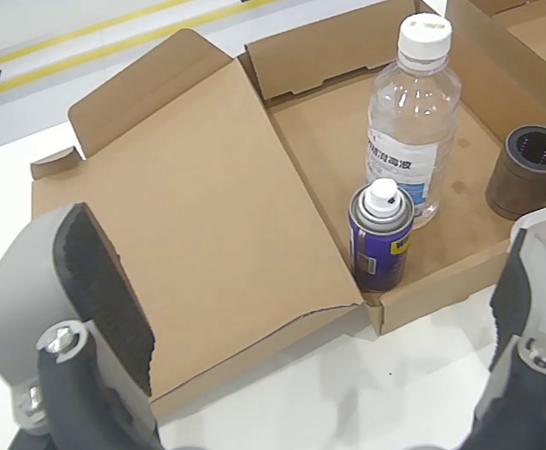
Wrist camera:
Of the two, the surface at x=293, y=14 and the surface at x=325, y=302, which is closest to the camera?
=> The surface at x=325, y=302
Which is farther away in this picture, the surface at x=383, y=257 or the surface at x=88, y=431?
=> The surface at x=383, y=257
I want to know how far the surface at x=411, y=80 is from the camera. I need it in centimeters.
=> 25.1 cm
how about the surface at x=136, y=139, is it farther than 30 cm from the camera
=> Yes
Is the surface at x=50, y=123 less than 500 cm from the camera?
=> Yes
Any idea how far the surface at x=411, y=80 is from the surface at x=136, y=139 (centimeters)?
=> 30.8 cm
